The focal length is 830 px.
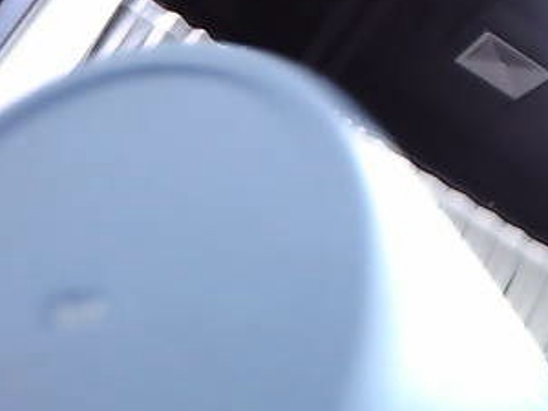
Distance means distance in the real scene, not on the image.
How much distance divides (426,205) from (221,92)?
0.02 m

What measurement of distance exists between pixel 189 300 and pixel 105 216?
13 millimetres

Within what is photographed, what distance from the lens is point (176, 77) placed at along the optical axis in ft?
0.29

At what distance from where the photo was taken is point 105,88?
0.09 metres

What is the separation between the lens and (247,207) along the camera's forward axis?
0.08 meters

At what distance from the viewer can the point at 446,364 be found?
0.244ft

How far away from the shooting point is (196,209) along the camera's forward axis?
79mm

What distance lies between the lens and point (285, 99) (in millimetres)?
83

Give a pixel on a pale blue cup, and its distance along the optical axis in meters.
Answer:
[121, 393], 0.072 meters

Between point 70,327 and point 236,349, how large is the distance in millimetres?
16

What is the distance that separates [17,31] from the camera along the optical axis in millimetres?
3018

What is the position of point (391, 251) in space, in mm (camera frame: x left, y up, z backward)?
(-11, -4, -74)

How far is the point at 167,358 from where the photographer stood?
2.84 inches

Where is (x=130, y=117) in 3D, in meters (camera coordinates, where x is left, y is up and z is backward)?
(0.015, 0.009, -0.087)
